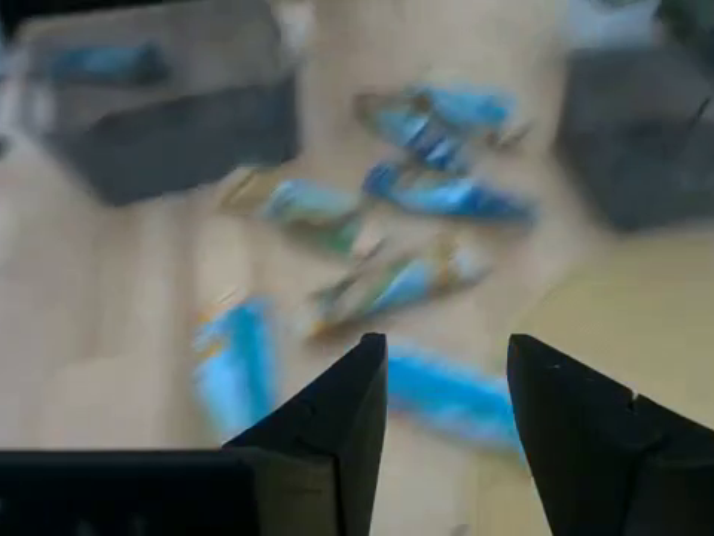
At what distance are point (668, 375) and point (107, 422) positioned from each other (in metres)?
0.355

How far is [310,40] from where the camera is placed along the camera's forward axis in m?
0.541

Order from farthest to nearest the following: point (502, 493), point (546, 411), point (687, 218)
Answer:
point (687, 218)
point (502, 493)
point (546, 411)

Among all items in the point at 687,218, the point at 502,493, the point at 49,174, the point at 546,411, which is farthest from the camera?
the point at 49,174

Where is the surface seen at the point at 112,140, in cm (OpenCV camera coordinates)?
(-17.6, -9.2, 36.3)

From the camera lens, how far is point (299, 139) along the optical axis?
42.3 cm

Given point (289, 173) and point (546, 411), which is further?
point (289, 173)

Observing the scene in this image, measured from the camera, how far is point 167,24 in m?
0.441

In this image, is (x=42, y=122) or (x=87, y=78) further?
(x=87, y=78)

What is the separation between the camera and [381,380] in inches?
3.37

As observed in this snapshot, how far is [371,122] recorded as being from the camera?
1.484ft

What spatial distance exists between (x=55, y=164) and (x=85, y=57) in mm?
98

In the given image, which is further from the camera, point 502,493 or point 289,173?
point 289,173

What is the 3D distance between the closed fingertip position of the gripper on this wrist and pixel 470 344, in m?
0.219

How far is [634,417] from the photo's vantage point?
63mm

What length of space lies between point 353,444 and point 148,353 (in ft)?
0.976

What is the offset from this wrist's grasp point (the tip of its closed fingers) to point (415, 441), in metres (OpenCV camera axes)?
(0.015, 0.085, 0.176)

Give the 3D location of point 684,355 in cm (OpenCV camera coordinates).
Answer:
(22.0, 5.9, 30.0)

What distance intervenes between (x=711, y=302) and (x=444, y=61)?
1.144 feet

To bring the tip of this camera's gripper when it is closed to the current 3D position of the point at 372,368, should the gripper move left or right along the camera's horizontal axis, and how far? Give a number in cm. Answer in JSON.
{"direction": "left", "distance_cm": 1.8}

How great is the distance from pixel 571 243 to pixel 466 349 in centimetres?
12.8

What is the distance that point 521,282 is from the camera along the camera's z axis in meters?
0.343

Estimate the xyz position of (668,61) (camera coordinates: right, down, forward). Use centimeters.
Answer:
(26.7, -17.7, 38.4)

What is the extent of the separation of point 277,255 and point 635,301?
0.265m

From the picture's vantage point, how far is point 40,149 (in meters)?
0.454

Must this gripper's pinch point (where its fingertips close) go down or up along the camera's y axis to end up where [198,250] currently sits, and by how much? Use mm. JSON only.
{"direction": "up", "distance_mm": 32}

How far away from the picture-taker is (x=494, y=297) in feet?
1.108
